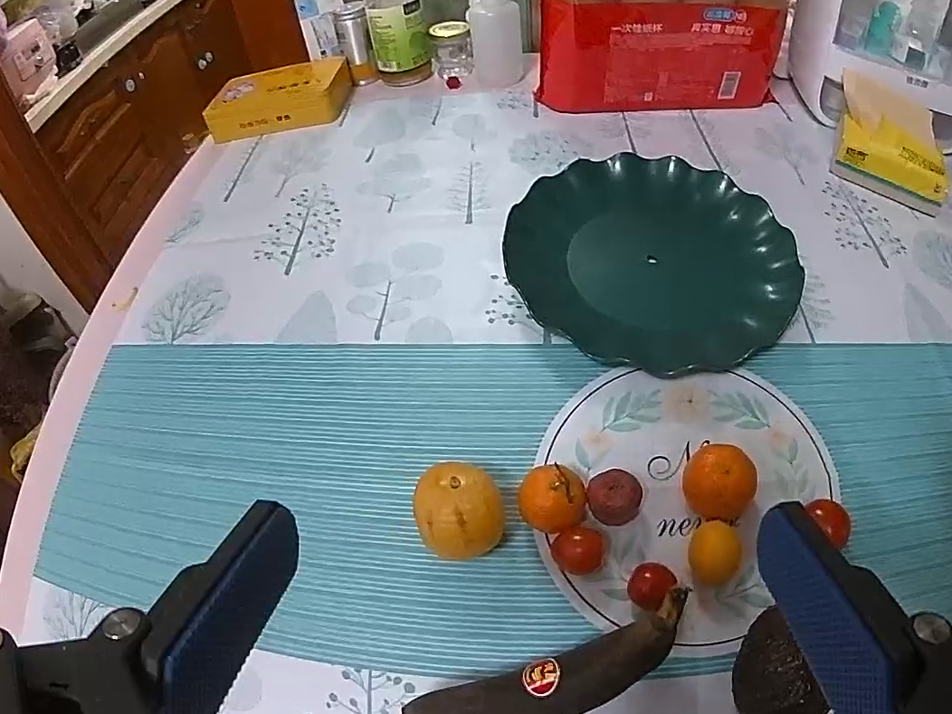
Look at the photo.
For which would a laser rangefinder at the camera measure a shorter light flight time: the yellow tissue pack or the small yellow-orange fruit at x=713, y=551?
the small yellow-orange fruit
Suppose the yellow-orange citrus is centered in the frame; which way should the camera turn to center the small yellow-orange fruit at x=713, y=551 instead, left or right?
right
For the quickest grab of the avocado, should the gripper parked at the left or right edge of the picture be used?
right
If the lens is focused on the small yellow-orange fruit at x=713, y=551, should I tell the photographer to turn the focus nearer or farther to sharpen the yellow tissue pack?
farther
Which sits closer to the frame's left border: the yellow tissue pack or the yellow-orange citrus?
the yellow-orange citrus
